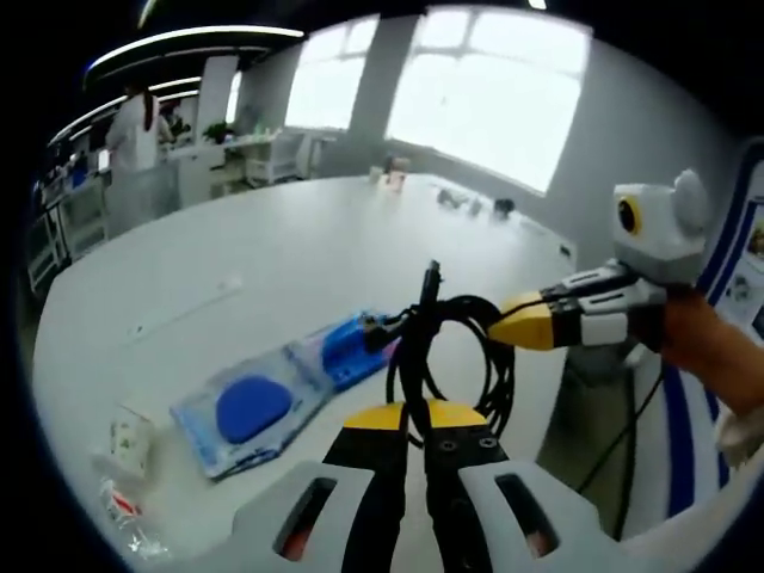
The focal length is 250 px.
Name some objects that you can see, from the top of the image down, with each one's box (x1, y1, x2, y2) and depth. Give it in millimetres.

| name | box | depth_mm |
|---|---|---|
| white chair | [241, 133, 304, 185] | 2122 |
| white chair | [301, 134, 338, 179] | 2308 |
| small black object | [494, 198, 516, 216] | 1301 |
| blue plastic pouch | [171, 313, 393, 480] | 240 |

